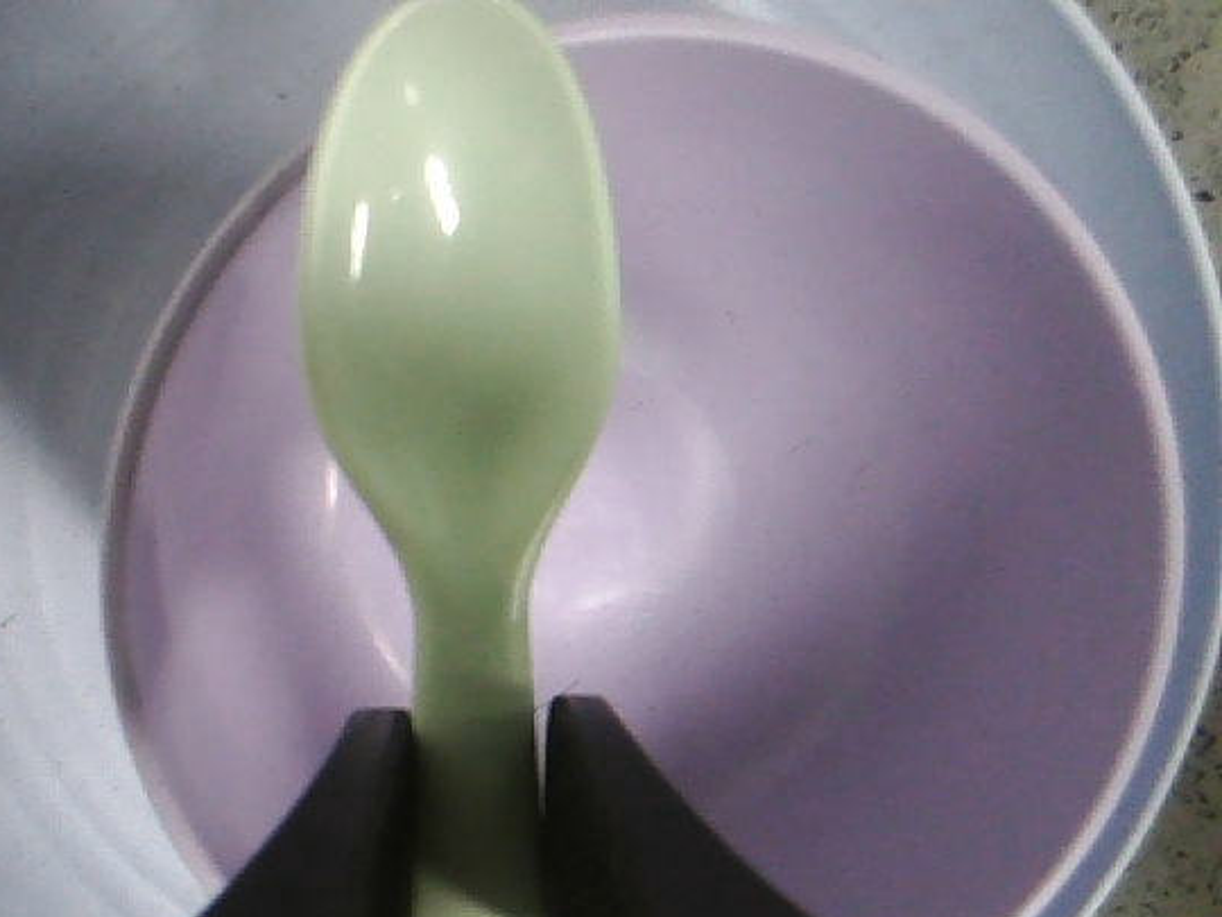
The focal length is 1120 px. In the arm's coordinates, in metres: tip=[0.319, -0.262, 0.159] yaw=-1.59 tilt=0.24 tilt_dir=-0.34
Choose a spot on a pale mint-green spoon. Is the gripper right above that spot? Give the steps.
Pale mint-green spoon: at (460, 270)
Going straight down, the gripper lands at: (478, 778)
Error right in the picture ~ -0.003 m
Error up in the picture ~ 0.053 m
Picture right, in the arm's axes = (cos(yaw), sin(yaw)) = (cos(-1.59), sin(-1.59)) = (-0.019, -1.000)
Picture up, in the arm's axes = (-sin(yaw), cos(yaw)) = (1.000, -0.019)
Move = error right * picture right + error up * picture up = -0.003 * (-0.019, -1.000) + 0.053 * (1.000, -0.019) = (0.053, 0.002) m
Goal = tip + move = (0.319, -0.262) + (0.053, 0.002) = (0.372, -0.260) m
Distance to move = sqrt(0.053**2 + 0.002**2) = 0.053 m
Lined up (within 0.02 m)? 0.053 >= 0.02, so no
